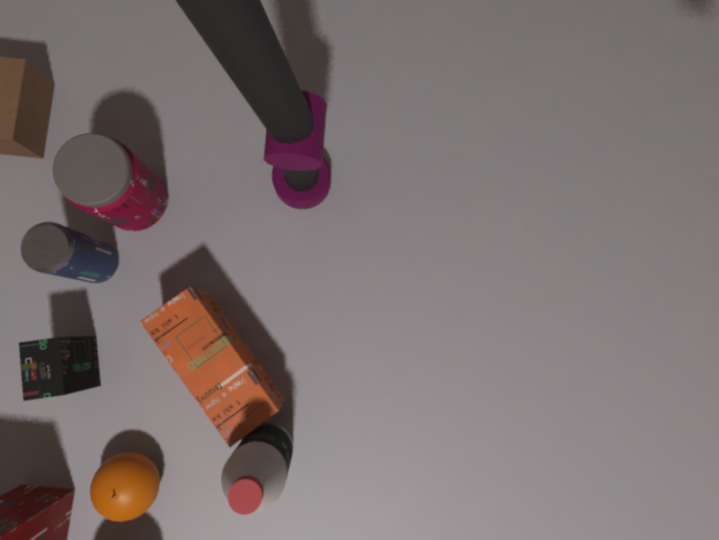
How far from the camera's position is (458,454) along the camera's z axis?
0.706 m

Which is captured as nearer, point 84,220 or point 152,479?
point 152,479

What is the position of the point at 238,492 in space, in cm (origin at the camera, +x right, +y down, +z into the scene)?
(-10.6, 19.5, 49.2)

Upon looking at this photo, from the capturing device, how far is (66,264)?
0.574 meters

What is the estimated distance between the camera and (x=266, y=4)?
75.3 cm

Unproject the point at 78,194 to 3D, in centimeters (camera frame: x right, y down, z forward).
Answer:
(-28.6, -7.6, 57.0)

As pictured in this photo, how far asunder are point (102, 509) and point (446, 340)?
1.449ft

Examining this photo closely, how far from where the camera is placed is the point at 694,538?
71.4 cm

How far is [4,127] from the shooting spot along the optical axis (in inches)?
25.24

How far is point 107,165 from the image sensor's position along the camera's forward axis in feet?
1.886

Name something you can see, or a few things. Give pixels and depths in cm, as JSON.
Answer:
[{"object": "jar", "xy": [110, 182], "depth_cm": 57.3}, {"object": "can", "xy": [67, 253], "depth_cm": 57.1}, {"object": "box", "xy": [214, 364], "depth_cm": 60.2}, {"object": "bottle", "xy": [258, 469], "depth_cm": 52.5}]

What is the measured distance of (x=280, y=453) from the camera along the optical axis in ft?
1.895

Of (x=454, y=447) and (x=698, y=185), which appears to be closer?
(x=454, y=447)

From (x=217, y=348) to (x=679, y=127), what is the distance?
0.679 m

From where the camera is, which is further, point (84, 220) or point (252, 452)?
point (84, 220)

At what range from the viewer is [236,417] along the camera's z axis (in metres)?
0.598

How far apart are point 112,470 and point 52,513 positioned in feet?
0.265
